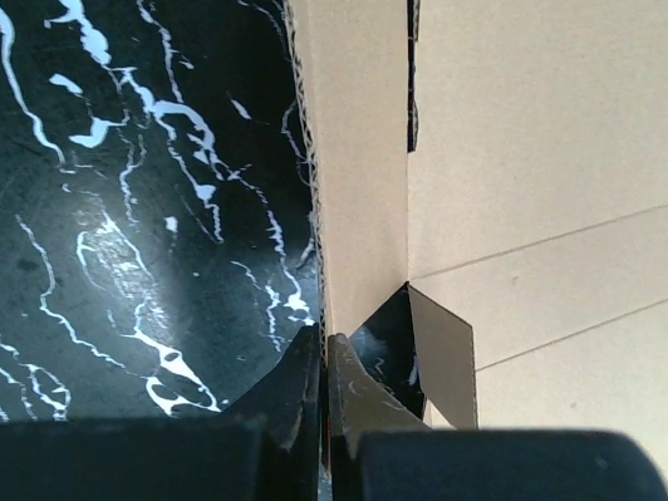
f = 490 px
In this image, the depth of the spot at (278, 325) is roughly 248 millimeters.
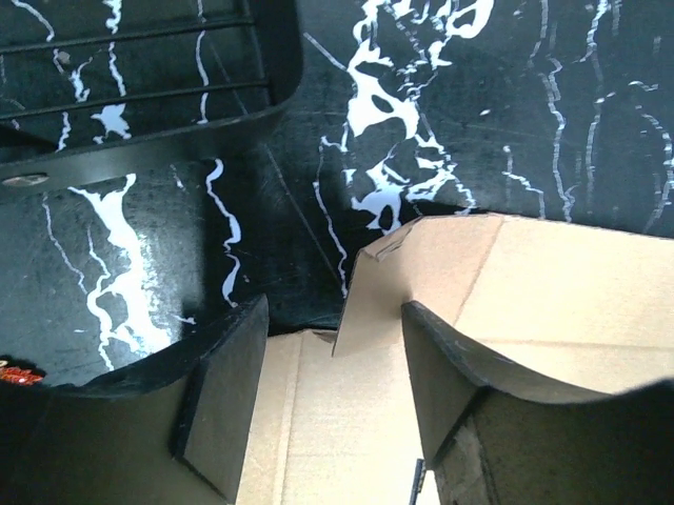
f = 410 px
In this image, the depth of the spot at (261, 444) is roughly 170 millimeters.
